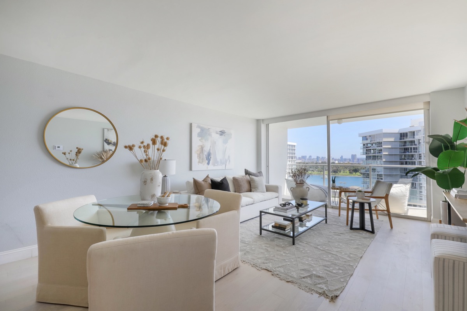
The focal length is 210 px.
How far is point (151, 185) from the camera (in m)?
2.047
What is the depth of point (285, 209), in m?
3.133
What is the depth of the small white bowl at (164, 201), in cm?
190.1
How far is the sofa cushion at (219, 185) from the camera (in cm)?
399.4
